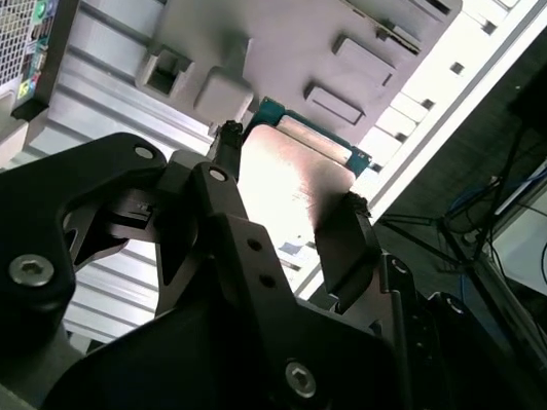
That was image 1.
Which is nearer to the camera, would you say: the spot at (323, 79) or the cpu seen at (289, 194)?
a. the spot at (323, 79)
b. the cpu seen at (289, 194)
b

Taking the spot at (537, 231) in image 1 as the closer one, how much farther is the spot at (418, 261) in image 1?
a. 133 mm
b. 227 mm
b

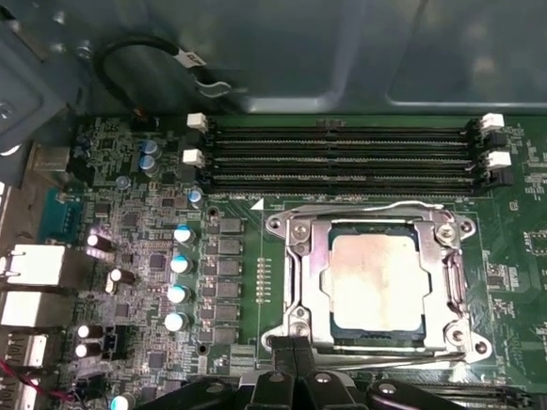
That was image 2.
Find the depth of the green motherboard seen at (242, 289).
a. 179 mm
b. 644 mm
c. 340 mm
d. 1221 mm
a

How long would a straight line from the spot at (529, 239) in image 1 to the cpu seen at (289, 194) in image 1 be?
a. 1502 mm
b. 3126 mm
a

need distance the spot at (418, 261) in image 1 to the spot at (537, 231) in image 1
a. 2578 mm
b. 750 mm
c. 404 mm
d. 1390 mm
c

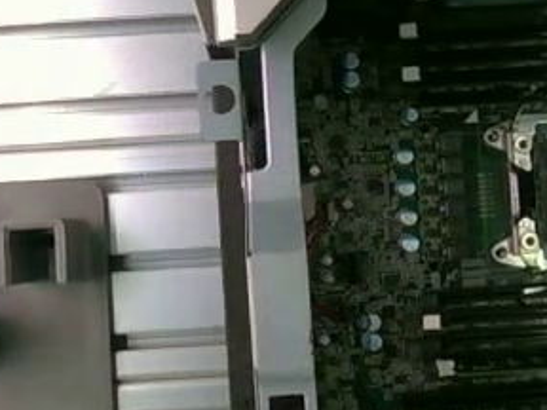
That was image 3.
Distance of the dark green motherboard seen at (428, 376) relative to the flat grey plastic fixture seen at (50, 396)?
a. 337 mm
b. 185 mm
b

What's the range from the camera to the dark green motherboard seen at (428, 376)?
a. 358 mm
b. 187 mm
a

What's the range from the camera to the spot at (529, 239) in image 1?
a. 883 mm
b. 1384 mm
b

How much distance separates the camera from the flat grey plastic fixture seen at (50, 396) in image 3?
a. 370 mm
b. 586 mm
a

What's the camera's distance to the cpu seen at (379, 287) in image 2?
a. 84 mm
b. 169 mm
b

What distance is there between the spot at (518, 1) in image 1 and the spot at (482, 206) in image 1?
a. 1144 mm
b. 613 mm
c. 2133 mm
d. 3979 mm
a

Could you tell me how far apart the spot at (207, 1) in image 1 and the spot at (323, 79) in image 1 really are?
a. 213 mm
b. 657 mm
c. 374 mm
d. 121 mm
d

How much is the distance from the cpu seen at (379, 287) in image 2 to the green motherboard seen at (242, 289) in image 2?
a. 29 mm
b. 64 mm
b

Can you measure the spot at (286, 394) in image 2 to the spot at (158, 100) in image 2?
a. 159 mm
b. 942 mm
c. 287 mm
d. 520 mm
a

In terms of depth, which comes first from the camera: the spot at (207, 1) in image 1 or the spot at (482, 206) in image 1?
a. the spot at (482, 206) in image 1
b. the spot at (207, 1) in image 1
b

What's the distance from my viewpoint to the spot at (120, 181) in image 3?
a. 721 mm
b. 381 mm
b

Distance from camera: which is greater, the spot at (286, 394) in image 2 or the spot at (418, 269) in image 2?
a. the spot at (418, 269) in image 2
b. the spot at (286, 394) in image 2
a

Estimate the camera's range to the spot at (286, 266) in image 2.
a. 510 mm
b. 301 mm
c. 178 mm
c

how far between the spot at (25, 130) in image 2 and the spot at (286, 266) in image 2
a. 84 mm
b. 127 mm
b

